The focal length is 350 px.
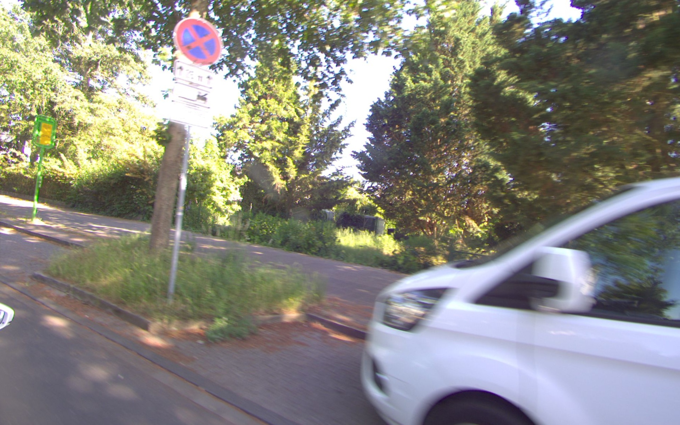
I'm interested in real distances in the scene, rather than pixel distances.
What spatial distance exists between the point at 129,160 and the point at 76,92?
9.95m

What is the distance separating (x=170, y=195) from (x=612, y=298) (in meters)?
6.02

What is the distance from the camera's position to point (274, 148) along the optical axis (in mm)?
19724

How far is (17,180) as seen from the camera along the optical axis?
74.1 feet

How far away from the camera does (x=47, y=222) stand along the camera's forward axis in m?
11.6

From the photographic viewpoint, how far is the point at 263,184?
25911 mm

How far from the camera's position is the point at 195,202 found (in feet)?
54.1

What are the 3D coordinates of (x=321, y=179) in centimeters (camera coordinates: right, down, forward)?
(-119, -243, 2069)

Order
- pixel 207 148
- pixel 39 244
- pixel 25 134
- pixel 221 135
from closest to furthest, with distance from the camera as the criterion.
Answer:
pixel 39 244 < pixel 207 148 < pixel 221 135 < pixel 25 134

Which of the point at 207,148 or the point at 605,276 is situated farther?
the point at 207,148

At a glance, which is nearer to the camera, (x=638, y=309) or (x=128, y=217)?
(x=638, y=309)

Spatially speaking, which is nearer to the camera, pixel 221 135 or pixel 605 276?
pixel 605 276

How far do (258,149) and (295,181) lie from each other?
10.5 ft

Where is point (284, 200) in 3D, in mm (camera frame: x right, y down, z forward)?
(-3744, -1356, 22811)

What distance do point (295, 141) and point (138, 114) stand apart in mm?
8983

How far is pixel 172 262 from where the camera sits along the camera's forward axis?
217 inches

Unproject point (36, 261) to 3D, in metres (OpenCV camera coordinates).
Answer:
(-5.89, 0.74, 6.74)

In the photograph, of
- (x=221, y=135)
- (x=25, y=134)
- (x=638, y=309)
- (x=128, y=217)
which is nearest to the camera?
(x=638, y=309)

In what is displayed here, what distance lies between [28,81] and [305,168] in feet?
45.6

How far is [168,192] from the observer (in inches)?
231

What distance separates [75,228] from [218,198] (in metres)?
6.41

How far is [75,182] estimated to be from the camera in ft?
59.0

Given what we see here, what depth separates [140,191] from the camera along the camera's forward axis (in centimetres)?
1532
